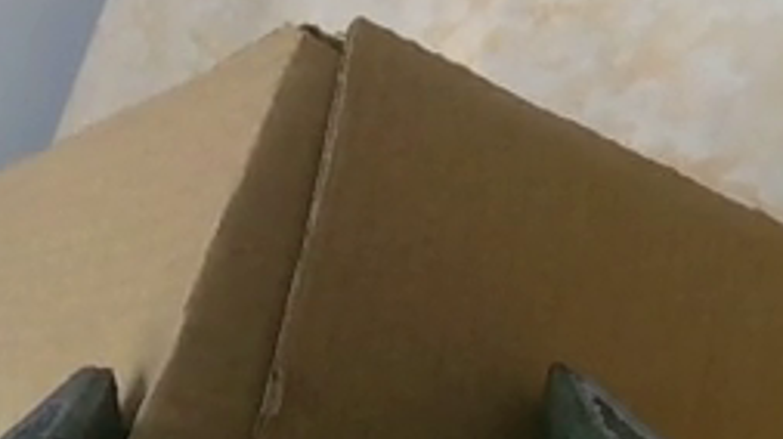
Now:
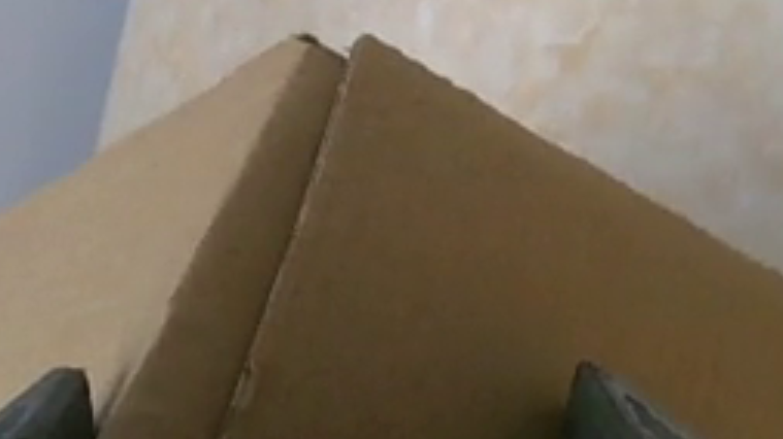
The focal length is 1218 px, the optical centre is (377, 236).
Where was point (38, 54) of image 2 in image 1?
[26, 13]
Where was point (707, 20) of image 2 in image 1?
out of view
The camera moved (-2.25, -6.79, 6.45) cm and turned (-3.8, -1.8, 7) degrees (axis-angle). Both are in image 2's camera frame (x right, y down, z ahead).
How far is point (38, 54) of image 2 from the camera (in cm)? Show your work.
In image 1: (26, 13)
Lens distortion: small
Corrected for the turn = (26, 13) rotated by (3.8, 1.8, -7) degrees = (33, -26)
Disparity in y = -26 - 54 = -80 px
Pixels from centre = -26 - 236 = -262 px
Depth = (focal length * move down - pixels from centre * move ahead) / disparity = (1218 * (-6.79) - (-262) * 6.45) / (-80) = (-8270.22 - (-1689.9)) / (-80) = -6580.32 / (-80) = 82.3 cm
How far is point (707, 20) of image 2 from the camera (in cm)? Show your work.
In image 1: out of view, so can't triangulate
Depth ≈ 33.7 cm
